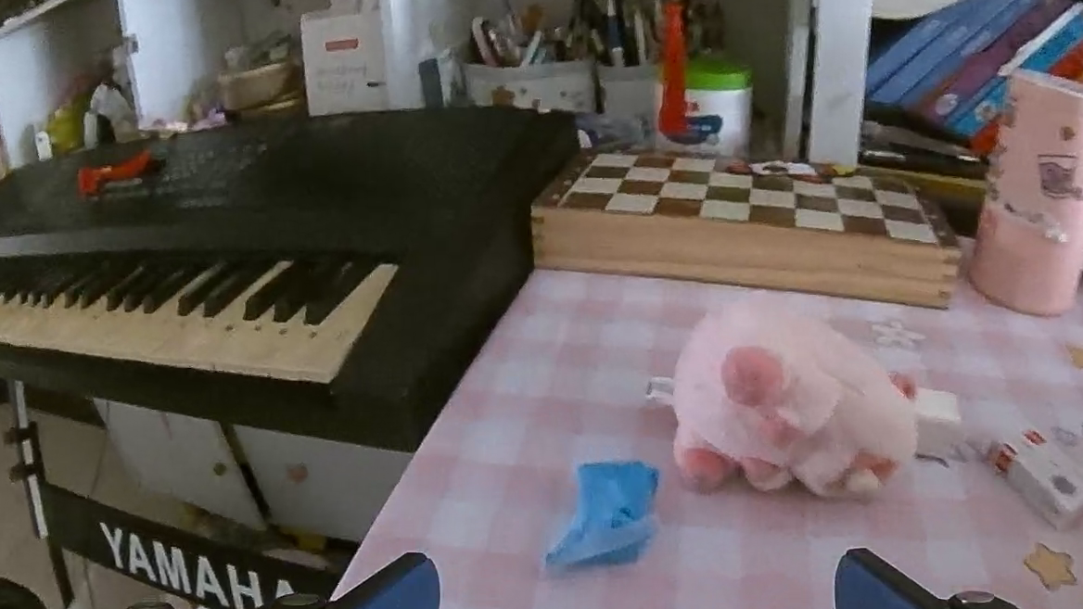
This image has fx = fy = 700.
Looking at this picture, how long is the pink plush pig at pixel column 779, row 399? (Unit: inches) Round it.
Measured along its longest side, the pink plush pig at pixel column 779, row 399 is about 4 inches.

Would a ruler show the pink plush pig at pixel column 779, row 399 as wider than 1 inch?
Yes

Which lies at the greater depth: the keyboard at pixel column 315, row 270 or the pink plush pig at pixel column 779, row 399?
Of the keyboard at pixel column 315, row 270 and the pink plush pig at pixel column 779, row 399, the camera is farther from the keyboard.

